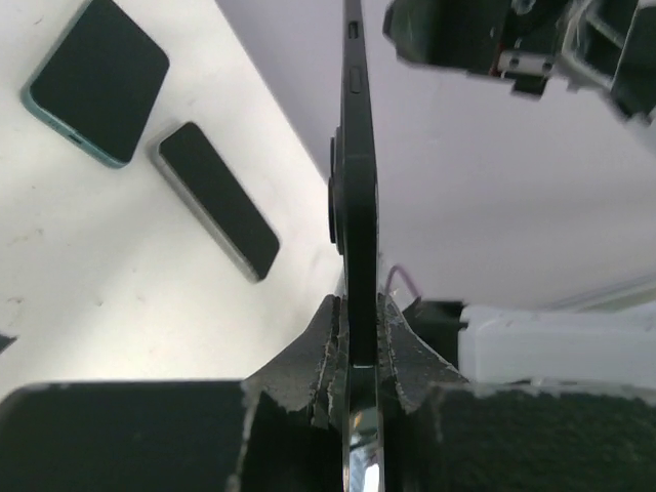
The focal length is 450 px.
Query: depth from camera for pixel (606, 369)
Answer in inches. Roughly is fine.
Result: approx. 13 inches
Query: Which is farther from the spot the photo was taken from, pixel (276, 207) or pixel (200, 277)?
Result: pixel (276, 207)
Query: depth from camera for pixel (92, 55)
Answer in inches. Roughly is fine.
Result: approx. 13 inches
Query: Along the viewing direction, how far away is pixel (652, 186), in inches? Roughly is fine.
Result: approx. 23 inches
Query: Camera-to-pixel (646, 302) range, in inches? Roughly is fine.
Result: approx. 26 inches
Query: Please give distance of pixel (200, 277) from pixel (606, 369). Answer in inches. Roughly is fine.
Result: approx. 13 inches
